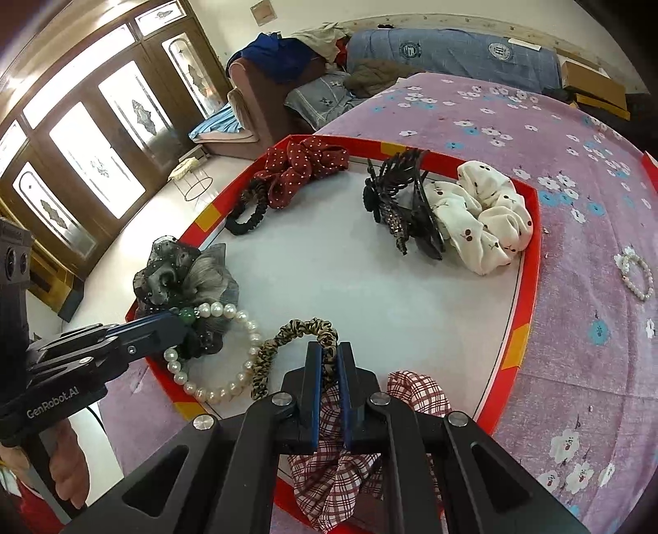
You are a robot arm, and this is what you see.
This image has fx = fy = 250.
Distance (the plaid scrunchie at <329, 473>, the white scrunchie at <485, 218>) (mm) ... 173
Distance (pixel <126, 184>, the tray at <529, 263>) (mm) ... 3546
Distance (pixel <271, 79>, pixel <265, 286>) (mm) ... 1669
